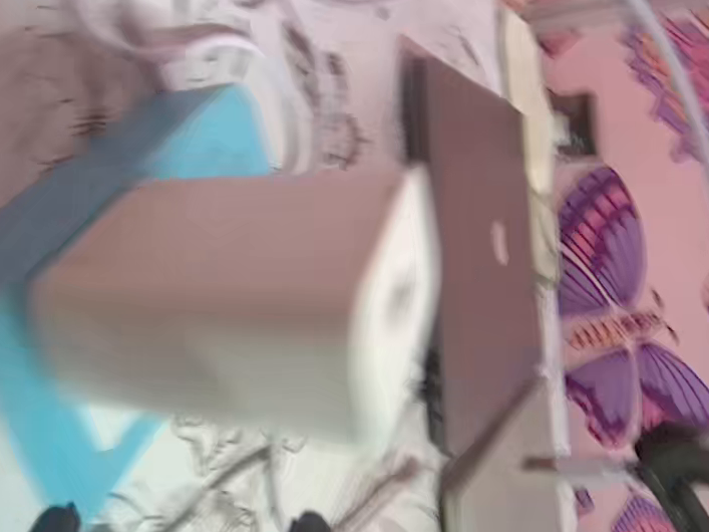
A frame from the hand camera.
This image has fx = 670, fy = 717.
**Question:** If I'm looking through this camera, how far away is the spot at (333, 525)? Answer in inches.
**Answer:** Looks like 12 in.

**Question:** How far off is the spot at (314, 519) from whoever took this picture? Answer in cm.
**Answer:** Close to 10 cm.

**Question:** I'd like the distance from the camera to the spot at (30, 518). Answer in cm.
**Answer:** That's 11 cm.

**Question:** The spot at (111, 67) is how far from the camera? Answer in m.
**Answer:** Approximately 0.17 m.

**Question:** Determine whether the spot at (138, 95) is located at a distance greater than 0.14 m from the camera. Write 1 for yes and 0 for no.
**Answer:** 1

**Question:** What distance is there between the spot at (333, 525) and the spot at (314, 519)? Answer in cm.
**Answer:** 21 cm

